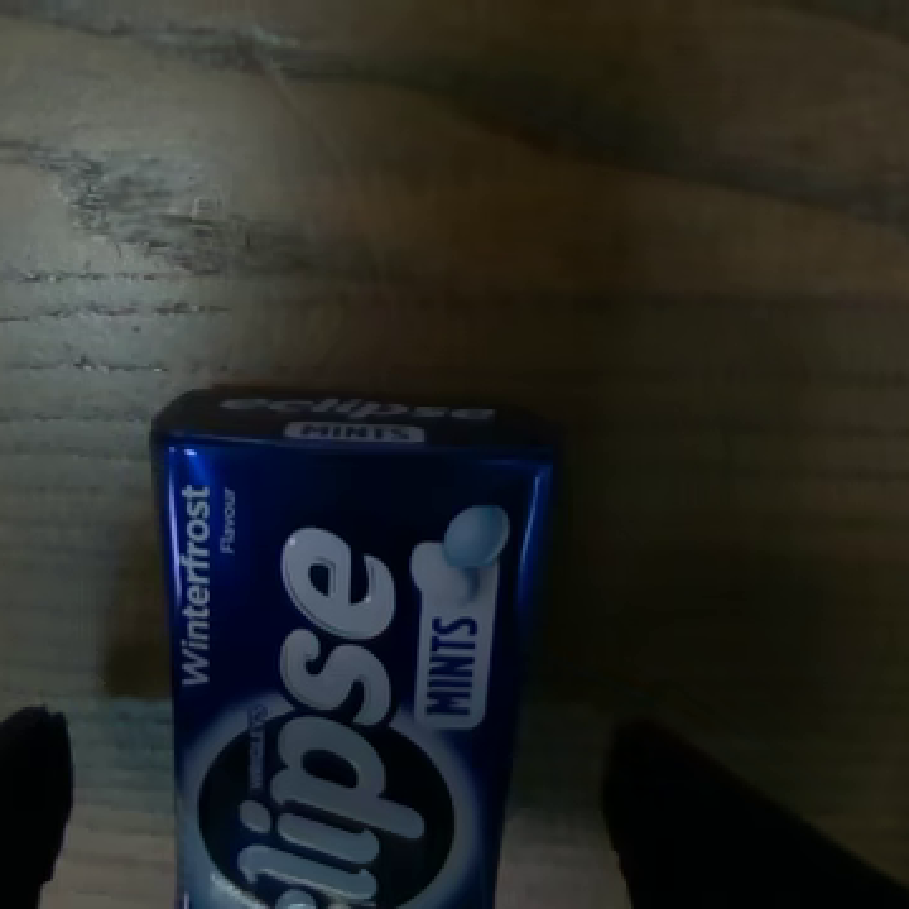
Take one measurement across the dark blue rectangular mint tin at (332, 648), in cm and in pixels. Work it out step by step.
Actual size ≈ 3.3 cm
Edges: (172, 648), (523, 648)
Size in pixels = 523 - 172 = 351 px
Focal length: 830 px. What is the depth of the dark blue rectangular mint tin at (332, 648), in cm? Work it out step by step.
Distance from the camera = focal length * actual size / size in pixels = 830 * 3.3 / 351 = 7.8 cm
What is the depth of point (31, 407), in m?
0.100
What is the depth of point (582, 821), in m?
0.084
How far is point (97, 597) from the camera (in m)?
0.106
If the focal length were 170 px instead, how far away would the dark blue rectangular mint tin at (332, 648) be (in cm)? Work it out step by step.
Distance from the camera = focal length * actual size / size in pixels = 170 * 3.3 / 351 = 1.6 cm
